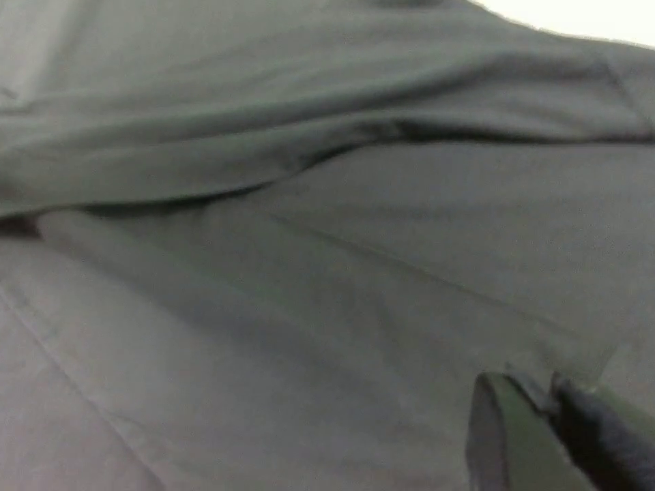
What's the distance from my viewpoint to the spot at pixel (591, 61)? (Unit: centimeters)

43.7

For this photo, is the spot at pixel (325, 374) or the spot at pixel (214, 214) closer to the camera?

spot at pixel (325, 374)

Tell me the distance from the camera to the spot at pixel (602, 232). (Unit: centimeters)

37.5

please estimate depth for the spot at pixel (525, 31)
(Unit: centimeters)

46.0

